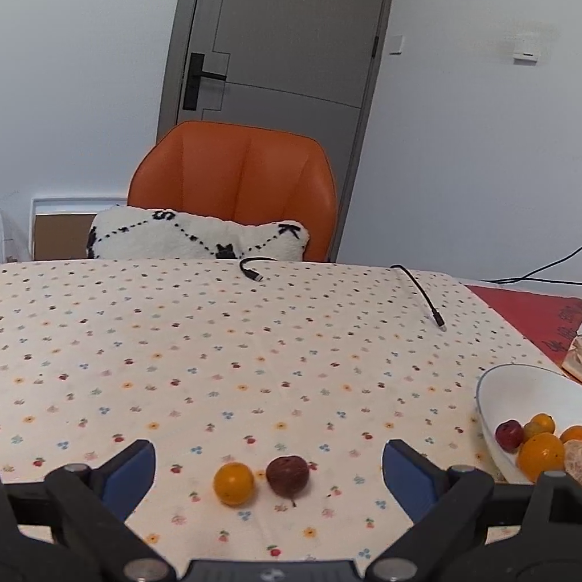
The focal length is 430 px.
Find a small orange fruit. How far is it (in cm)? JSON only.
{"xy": [232, 483], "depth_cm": 22.7}
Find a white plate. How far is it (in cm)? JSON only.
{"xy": [511, 390], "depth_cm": 34.6}
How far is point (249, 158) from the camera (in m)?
0.93
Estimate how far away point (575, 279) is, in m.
0.85
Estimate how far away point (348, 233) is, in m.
1.87
